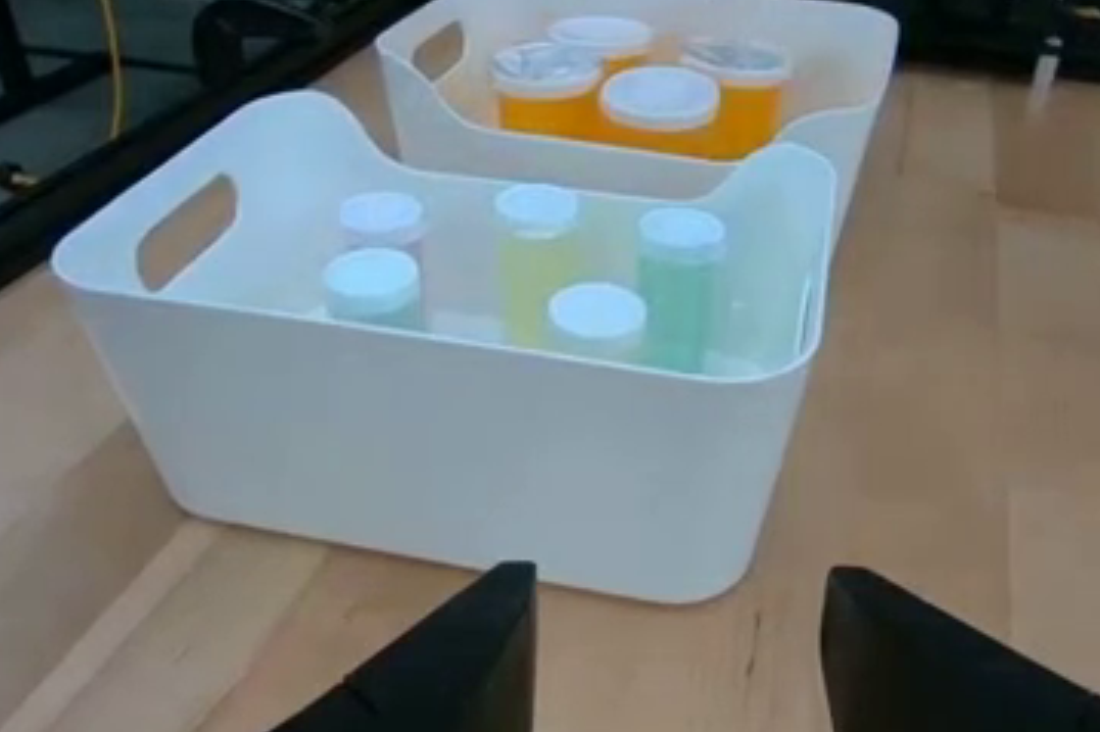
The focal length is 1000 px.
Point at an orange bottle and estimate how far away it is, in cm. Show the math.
Position in the image: (657, 99)
Edges: (602, 113), (718, 113)
Apparent span = 718 - 602 = 116 px
Actual span: about 4.4 cm
Distance from the camera = focal length * actual span / apparent span = 1000 * 4.4 / 116 = 37.9 cm
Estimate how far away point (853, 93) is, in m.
0.438
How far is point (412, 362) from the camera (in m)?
0.230
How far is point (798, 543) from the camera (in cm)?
29.0
